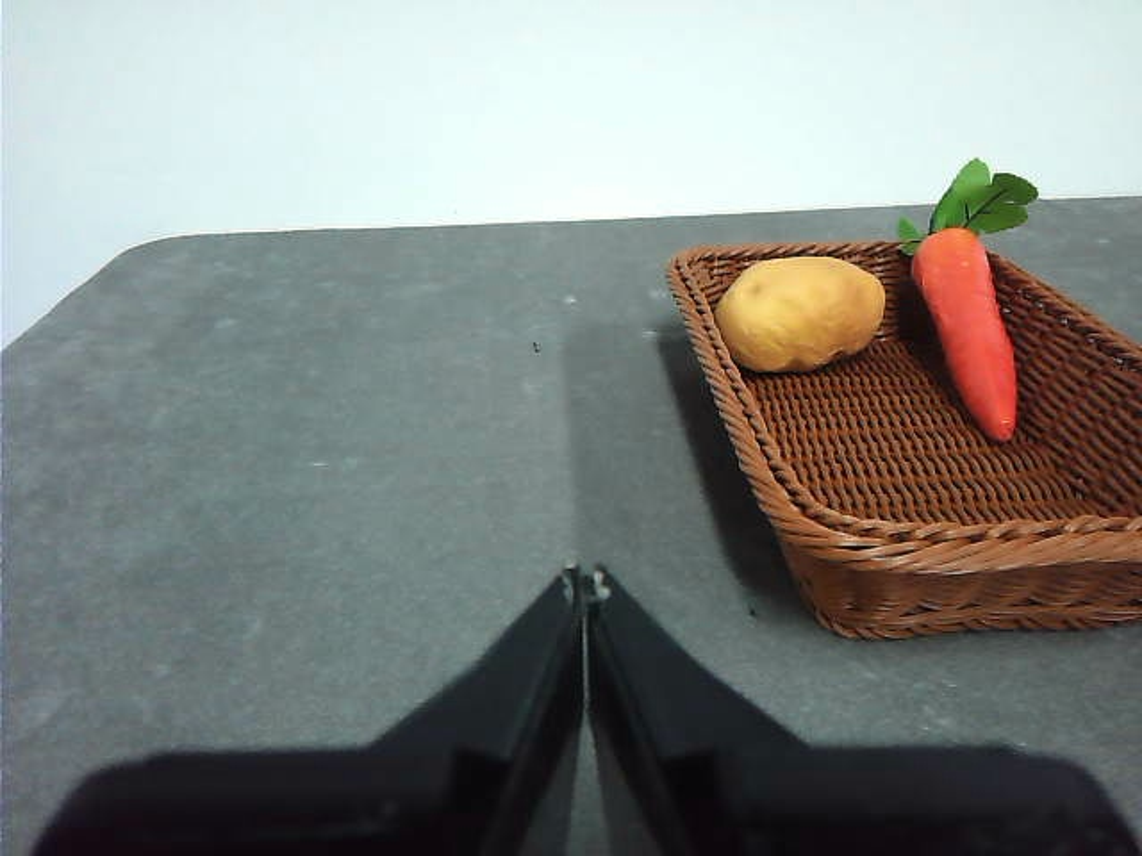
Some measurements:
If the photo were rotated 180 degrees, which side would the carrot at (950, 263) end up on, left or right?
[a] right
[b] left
[b]
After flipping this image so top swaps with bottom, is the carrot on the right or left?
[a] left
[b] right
[b]
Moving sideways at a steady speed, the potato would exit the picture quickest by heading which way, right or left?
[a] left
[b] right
[b]
